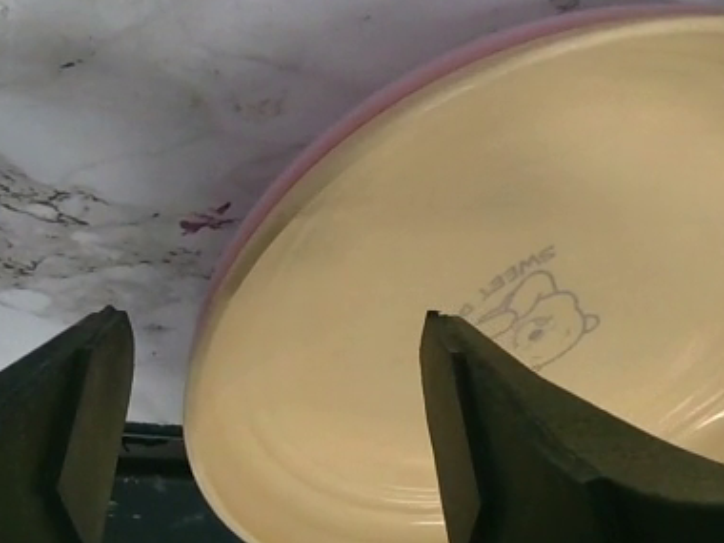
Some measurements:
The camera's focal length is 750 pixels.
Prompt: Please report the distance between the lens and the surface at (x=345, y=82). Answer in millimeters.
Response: 177

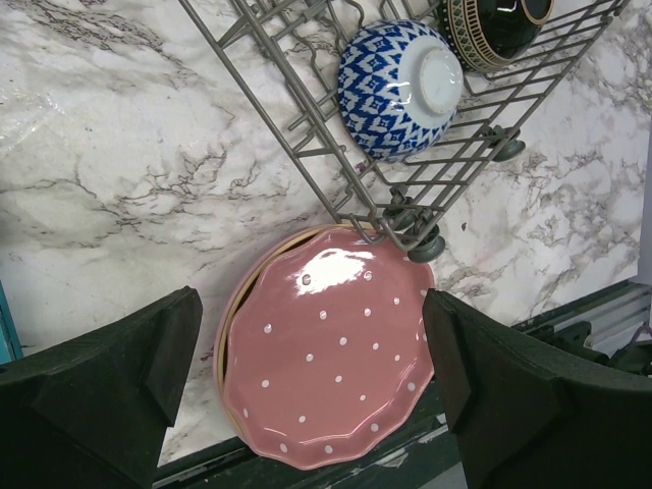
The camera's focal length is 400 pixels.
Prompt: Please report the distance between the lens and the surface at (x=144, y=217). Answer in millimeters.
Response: 266

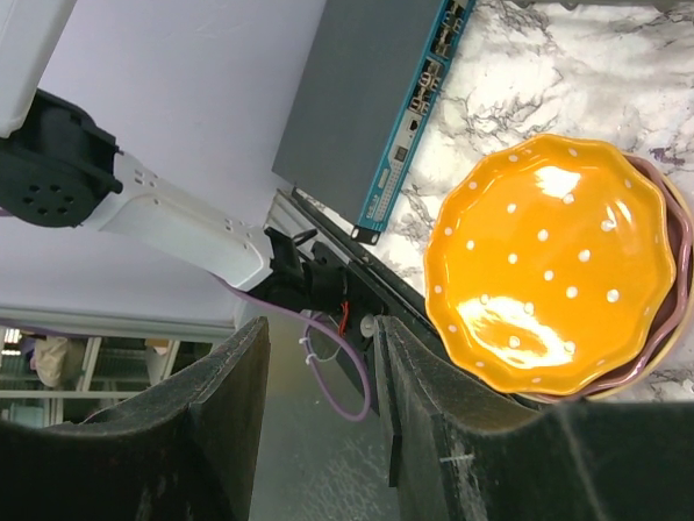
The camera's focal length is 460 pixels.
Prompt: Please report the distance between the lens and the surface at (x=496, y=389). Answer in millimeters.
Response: 343

